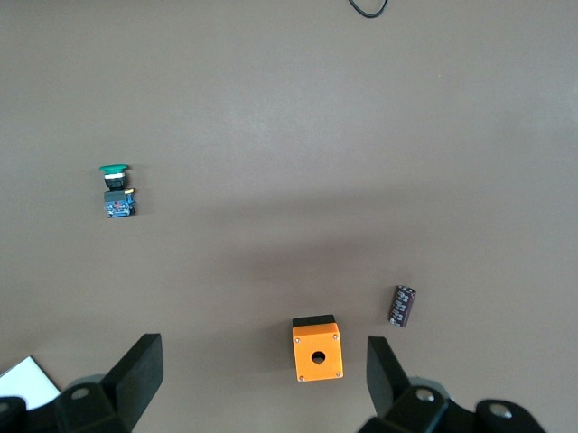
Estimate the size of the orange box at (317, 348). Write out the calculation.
Actual size: about 9.5 cm
Edge pixels: (314, 317), (320, 379)
Apparent size = sqrt((320 - 314)^2 + (379 - 317)^2) = 62 px
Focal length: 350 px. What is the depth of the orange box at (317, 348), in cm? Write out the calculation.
Depth = focal length * actual size / apparent size = 350 * 9.5 / 62 = 53.6 cm
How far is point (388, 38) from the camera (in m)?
0.52
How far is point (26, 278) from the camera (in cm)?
57.5
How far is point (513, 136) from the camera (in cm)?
54.6
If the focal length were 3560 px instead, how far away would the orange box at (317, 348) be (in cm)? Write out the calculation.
Depth = focal length * actual size / apparent size = 3560 * 9.5 / 62 = 545.5 cm
